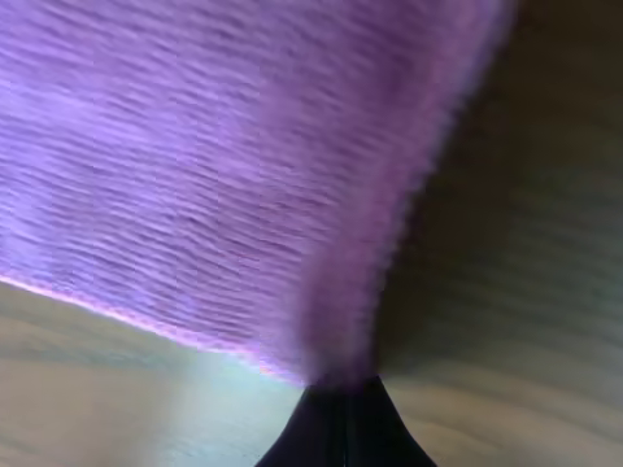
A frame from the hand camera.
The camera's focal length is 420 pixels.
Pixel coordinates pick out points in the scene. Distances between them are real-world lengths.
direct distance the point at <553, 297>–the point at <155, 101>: 3 inches
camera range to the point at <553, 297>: 3 inches
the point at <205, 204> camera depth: 3 inches
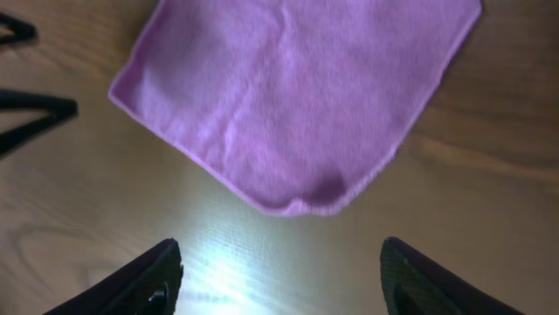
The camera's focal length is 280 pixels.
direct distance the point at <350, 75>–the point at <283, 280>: 8 inches
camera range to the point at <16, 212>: 14 inches
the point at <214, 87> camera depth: 12 inches
